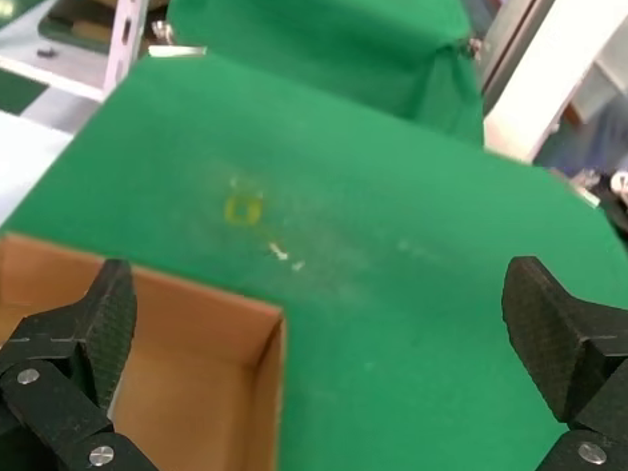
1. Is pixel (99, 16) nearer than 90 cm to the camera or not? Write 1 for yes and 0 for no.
0
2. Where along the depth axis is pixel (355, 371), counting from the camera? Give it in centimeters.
I'd estimate 42.2 cm.
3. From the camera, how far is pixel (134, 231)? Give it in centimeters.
It's about 45.1 cm away.
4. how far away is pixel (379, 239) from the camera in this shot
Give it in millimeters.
Estimated at 550 mm.
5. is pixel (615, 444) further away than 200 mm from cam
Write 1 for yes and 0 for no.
0
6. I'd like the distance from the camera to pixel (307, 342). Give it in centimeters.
Its depth is about 42.7 cm.
